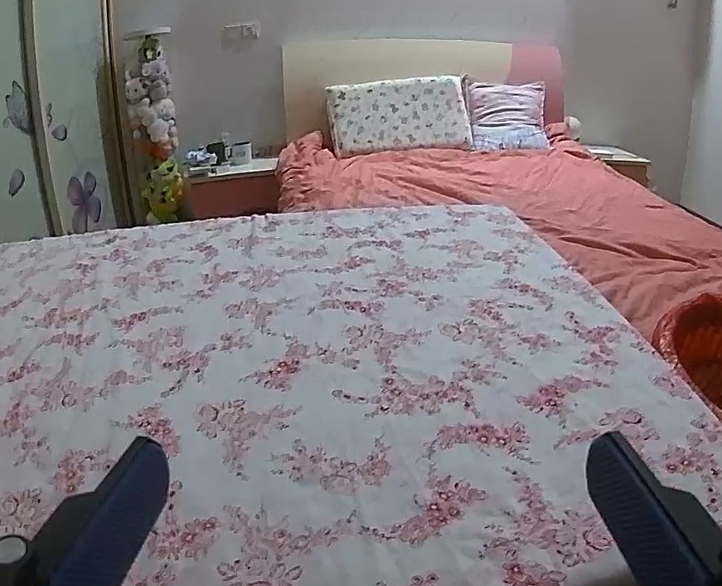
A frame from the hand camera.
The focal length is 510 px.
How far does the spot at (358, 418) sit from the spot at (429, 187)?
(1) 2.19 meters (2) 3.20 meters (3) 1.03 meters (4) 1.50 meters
(4)
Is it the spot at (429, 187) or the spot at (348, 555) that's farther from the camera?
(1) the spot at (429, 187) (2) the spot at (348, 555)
(1)
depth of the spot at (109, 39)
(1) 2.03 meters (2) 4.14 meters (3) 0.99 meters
(1)
